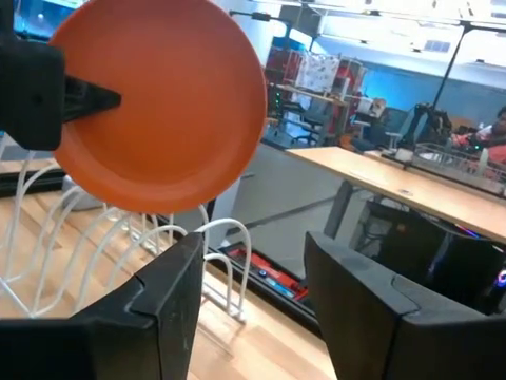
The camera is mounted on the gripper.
How far do I shift left or right to line up with the orange plate @ (155,153), in m?
Answer:
left by 0.084 metres
Along the approach direction, how far must the gripper still advance to reach the orange plate @ (155,153), in m?
Answer:
about 0.227 metres
